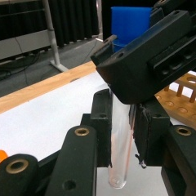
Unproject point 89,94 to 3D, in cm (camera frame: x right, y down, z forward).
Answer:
(-2.0, -0.9, 43.2)

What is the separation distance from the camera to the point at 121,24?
69mm

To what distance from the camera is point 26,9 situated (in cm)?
186.1

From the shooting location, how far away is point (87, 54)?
7.275 ft

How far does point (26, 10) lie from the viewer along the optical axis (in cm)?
186.3

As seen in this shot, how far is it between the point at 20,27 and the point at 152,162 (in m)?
2.133

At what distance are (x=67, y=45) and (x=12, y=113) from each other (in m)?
2.234

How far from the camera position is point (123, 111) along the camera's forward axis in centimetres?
8.6

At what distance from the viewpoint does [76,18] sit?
92.55 inches

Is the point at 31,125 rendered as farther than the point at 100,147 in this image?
Yes

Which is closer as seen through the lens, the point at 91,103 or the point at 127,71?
the point at 127,71

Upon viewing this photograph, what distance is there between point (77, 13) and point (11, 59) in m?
1.018

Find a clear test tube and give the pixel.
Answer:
[119, 162]

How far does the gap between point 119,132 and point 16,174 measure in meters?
0.051

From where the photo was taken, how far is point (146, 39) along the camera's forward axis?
2.71 inches

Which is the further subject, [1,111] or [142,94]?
[1,111]

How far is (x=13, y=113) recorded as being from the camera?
1.278 ft

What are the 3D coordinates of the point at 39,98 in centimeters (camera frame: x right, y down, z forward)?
(-13.8, 0.1, 42.7)
